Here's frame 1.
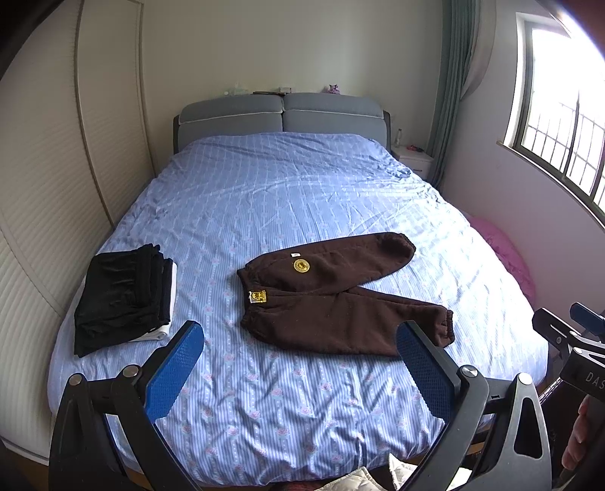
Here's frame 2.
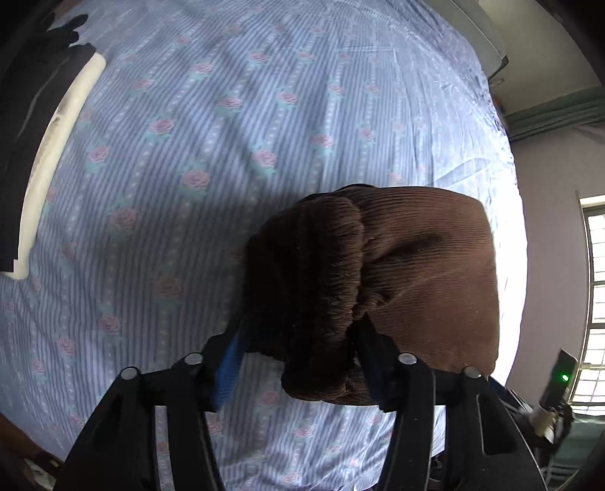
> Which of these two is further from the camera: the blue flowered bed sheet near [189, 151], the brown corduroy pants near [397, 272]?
Measured from the camera, the farther of the blue flowered bed sheet near [189, 151] and the brown corduroy pants near [397, 272] is the blue flowered bed sheet.
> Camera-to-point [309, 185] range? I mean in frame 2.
The distance from the camera to point [309, 185] is 217 millimeters.
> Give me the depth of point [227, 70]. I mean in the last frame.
Seen from the camera, point [227, 70] lies at a depth of 186 millimeters.
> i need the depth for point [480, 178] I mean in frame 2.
The distance between the lens and point [480, 178] is 398 millimeters.
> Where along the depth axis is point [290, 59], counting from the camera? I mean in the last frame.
From the lens, point [290, 59] is about 215 millimeters away.
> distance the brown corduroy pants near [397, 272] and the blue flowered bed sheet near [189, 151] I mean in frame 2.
In the real scene, the brown corduroy pants near [397, 272] and the blue flowered bed sheet near [189, 151] are separated by 190 millimeters, point to point.
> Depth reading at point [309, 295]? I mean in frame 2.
The distance from the camera to point [309, 295] is 108 millimeters.
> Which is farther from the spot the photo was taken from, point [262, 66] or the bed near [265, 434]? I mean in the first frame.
Between point [262, 66] and the bed near [265, 434], the one lying at greater depth is point [262, 66].
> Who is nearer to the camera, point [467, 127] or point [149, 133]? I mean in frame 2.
Of point [467, 127] and point [149, 133], nearest the camera position is point [149, 133].
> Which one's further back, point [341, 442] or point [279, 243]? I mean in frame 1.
Of the pair point [341, 442] and point [279, 243], the one farther out is point [279, 243].
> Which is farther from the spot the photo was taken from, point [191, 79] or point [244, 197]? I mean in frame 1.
Looking at point [191, 79] and point [244, 197], the one further back is point [191, 79].
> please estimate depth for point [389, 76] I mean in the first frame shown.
From where the picture was taken, point [389, 76] is about 1662 millimeters away.
